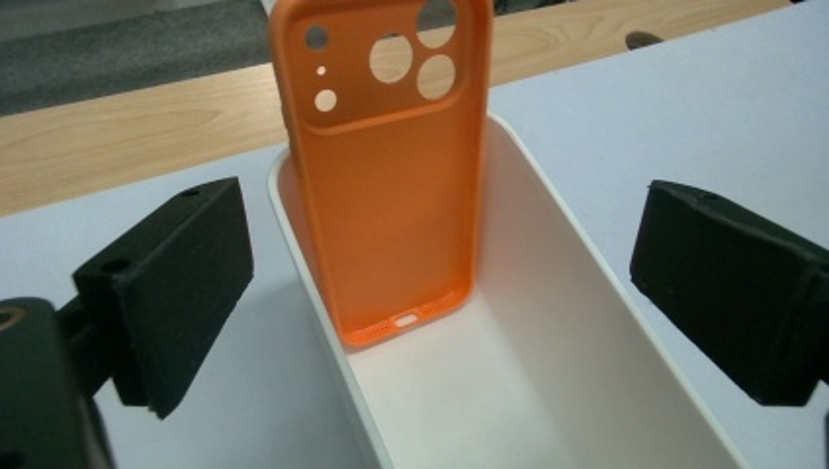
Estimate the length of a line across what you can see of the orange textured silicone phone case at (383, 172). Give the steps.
True size ≈ 8.0 cm
Edges: (282, 172), (479, 172)
Apparent size = 479 - 282 = 197 px
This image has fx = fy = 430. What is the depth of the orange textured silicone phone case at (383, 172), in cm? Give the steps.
Distance = focal length · true size / apparent size = 430 · 8.0 / 197 = 17.5 cm
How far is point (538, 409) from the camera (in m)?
0.206
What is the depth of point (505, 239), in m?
0.192
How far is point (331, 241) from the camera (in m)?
0.176
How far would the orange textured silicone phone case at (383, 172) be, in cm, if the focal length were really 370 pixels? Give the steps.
Distance = focal length · true size / apparent size = 370 · 8.0 / 197 = 15.0 cm
